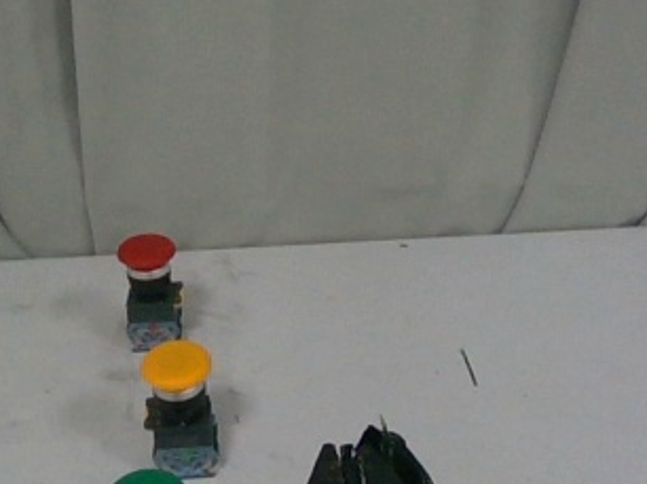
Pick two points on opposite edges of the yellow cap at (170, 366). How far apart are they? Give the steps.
Actual span ≈ 3.6 cm
Edge pixels: (142, 366), (210, 366)
Apparent span = 210 - 142 = 68 px
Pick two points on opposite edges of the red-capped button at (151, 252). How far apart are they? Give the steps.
Actual span ≈ 3.7 cm
Edge pixels: (117, 252), (174, 252)
Apparent span = 174 - 117 = 57 px
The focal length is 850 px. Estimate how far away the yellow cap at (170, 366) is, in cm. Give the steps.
Depth = focal length × actual span / apparent span = 850 × 3.6 / 68 = 45.0 cm
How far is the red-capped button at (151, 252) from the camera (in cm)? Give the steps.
Depth = focal length × actual span / apparent span = 850 × 3.7 / 57 = 55.2 cm
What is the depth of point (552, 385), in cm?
53.9
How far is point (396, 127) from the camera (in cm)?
61.6
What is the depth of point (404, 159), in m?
0.634
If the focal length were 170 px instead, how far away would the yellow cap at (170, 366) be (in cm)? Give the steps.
Depth = focal length × actual span / apparent span = 170 × 3.6 / 68 = 9.0 cm
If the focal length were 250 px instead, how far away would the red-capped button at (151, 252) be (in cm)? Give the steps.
Depth = focal length × actual span / apparent span = 250 × 3.7 / 57 = 16.2 cm
